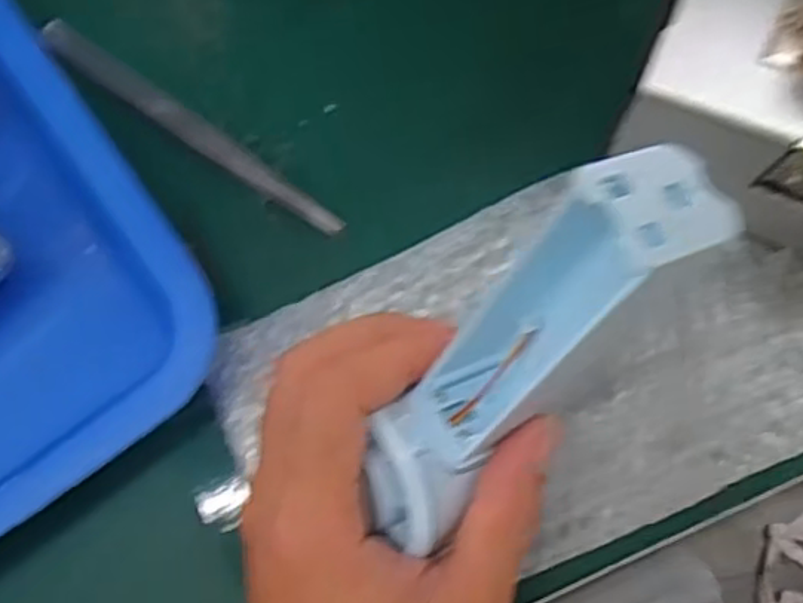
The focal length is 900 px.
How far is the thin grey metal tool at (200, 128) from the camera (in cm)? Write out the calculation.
Edges: (41, 27), (342, 232)
Physical size across the line of sight ~ 13.7 cm
Size in the image = sqrt((342 - 41)**2 + (232 - 27)**2) = 364 px
Depth = focal length * physical size / size in the image = 900 * 13.7 / 364 = 33.9 cm
